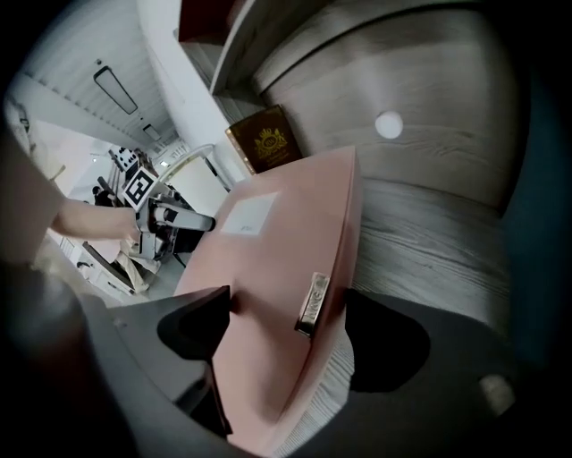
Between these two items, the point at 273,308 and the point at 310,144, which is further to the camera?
the point at 310,144

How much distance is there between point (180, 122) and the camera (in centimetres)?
150.8

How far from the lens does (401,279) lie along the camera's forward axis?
12.2 cm

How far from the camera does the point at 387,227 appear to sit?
178mm

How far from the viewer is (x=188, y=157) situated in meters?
0.682

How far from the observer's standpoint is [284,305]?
0.309 feet

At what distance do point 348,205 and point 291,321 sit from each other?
10.5 cm

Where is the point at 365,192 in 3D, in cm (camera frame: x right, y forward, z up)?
(16.2, 24.7, 6.3)

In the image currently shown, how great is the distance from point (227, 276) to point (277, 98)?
420 millimetres

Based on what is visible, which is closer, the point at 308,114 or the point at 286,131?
the point at 308,114

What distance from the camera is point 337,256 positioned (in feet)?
0.319

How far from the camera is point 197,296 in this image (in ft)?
0.258

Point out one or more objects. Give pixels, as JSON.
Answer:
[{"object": "pink cover", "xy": [269, 260]}]

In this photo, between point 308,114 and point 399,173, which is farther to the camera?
point 308,114

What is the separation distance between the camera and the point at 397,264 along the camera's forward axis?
137mm

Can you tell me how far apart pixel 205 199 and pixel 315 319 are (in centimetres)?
103.1

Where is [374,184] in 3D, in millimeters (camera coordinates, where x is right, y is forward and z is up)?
(187, 252, 84)
